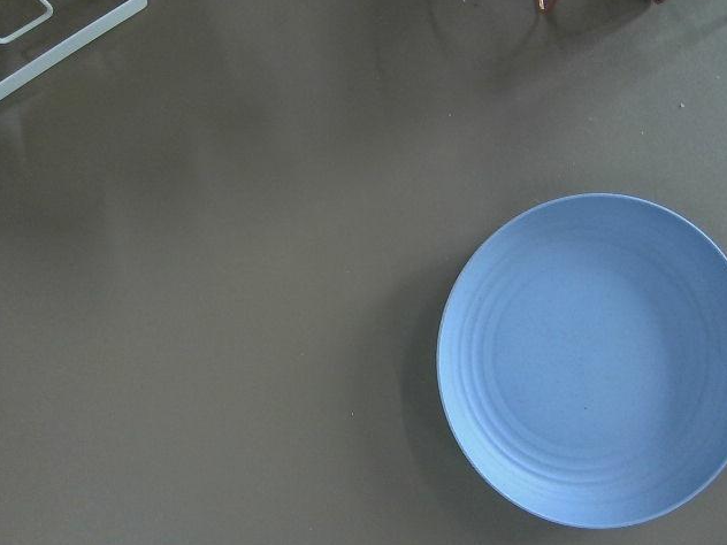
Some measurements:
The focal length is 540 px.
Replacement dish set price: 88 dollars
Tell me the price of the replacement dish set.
88 dollars
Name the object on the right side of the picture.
A blue plate or shallow bowl
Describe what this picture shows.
A blue, shallow round dish sits on a plain grey-brown surface, with part of a white object at the top left and a bit of something reddish at the top edge.
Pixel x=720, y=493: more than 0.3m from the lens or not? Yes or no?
yes
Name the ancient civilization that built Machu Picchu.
The Inca civilization built Machu Picchu.
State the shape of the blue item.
Round
